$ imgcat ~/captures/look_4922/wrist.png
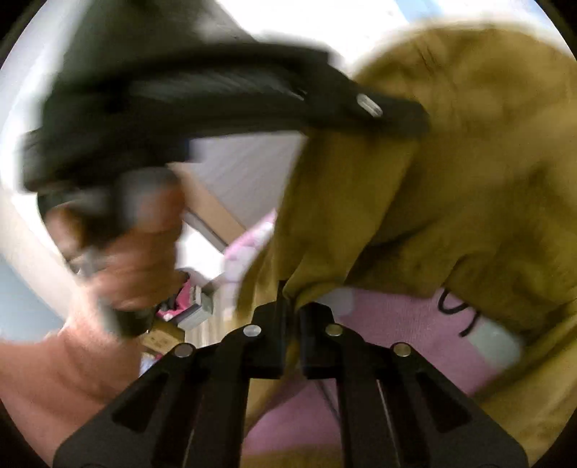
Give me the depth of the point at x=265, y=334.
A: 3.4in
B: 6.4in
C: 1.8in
A
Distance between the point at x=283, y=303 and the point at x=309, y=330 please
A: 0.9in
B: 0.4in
A
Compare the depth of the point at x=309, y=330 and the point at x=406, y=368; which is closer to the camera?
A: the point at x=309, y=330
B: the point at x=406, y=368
B
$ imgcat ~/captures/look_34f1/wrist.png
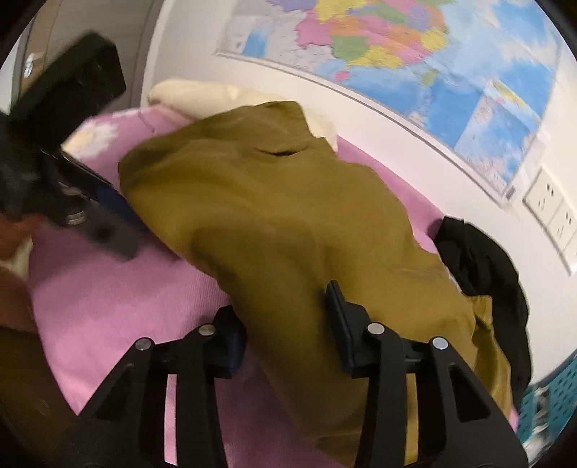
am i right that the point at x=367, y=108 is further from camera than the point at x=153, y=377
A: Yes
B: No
A
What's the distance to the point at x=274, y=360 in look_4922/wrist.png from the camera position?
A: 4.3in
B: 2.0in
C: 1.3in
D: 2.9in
D
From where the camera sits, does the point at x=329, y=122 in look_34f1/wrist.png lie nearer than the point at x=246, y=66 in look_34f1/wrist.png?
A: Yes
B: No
A
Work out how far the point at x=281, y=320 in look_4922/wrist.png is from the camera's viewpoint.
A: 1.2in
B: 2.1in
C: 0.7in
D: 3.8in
D
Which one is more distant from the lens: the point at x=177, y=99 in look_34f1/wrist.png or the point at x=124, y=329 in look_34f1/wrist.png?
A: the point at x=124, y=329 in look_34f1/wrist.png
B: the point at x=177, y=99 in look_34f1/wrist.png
B
